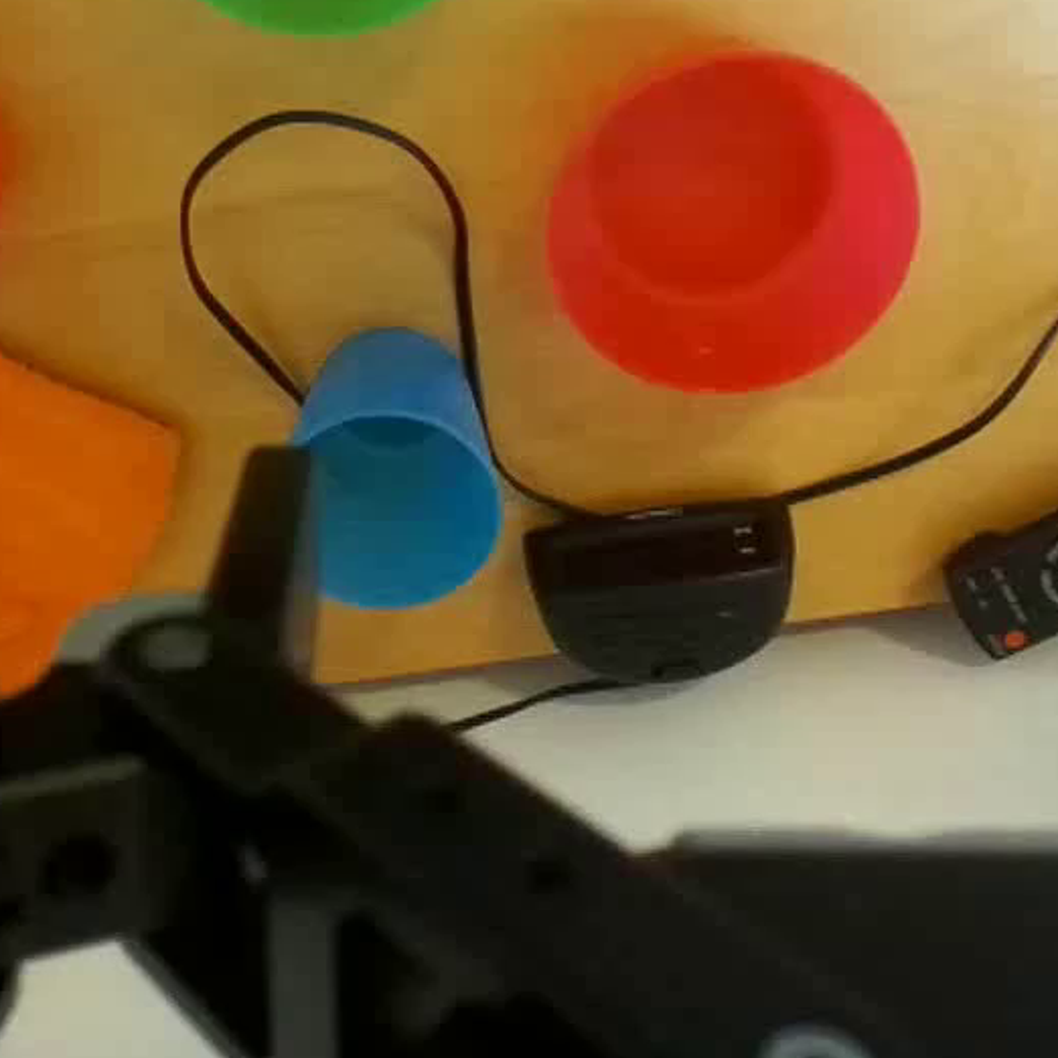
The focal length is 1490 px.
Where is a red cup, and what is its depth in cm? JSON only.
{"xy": [734, 203], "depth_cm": 52.2}
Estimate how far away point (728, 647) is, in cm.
57.3
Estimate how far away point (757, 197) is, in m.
0.52
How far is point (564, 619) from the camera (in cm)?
56.9
